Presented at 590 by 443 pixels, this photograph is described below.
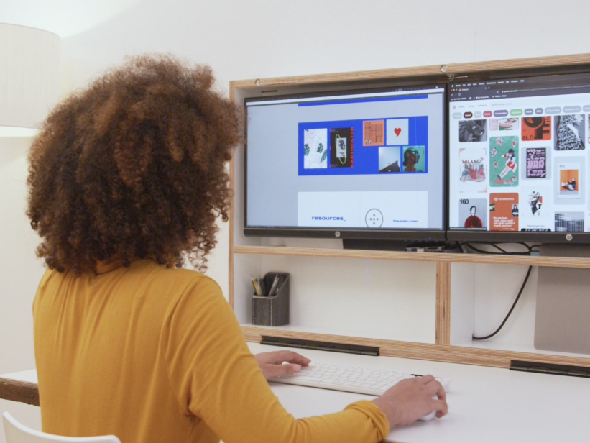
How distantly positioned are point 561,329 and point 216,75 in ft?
4.15

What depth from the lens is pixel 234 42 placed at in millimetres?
2096

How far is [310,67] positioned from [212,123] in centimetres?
103

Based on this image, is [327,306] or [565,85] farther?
[327,306]

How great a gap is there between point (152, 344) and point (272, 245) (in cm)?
106

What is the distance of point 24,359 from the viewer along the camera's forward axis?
249 centimetres

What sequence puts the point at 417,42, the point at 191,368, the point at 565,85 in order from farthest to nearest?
the point at 417,42
the point at 565,85
the point at 191,368

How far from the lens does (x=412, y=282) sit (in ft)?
5.99

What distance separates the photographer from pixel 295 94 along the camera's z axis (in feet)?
5.83

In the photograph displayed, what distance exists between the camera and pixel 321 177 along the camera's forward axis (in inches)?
68.9

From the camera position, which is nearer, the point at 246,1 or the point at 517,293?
the point at 517,293

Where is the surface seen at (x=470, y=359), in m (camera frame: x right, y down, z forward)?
(0.42, 0.33, 1.57)

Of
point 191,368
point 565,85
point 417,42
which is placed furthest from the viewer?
point 417,42

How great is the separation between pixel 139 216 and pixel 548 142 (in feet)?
3.26

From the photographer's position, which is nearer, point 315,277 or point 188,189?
point 188,189

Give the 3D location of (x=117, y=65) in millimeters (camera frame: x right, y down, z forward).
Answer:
(-613, -540, 2273)

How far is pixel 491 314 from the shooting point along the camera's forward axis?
1719 millimetres

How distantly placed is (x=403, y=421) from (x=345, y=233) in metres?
0.73

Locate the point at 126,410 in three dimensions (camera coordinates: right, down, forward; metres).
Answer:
(-0.23, 0.26, 0.91)

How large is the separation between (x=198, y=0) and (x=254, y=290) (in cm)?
97

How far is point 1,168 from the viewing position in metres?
2.52

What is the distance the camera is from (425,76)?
65.3 inches

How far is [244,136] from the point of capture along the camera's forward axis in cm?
184
